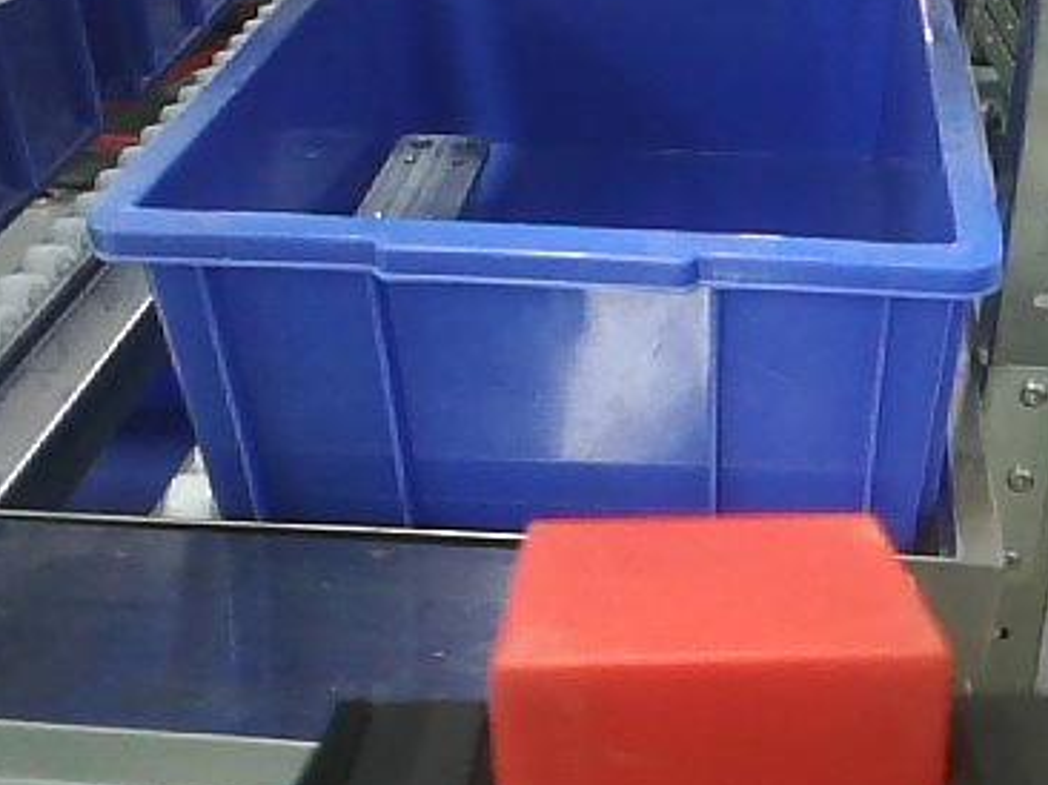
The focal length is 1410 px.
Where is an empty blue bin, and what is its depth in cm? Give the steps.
Position in the image: (576, 319)
Endpoints: (105, 196), (1000, 227)
Apparent span = √((1000 - 105)² + (227 - 196)²) = 896 px
Physical span ≈ 34.4 cm
Depth = focal length × physical span / apparent span = 1410 × 34.4 / 896 = 54.1 cm
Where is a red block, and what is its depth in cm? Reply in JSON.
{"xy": [723, 774], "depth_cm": 10.3}
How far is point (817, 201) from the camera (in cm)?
91.0
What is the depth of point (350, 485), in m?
0.611
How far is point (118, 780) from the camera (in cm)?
45.0
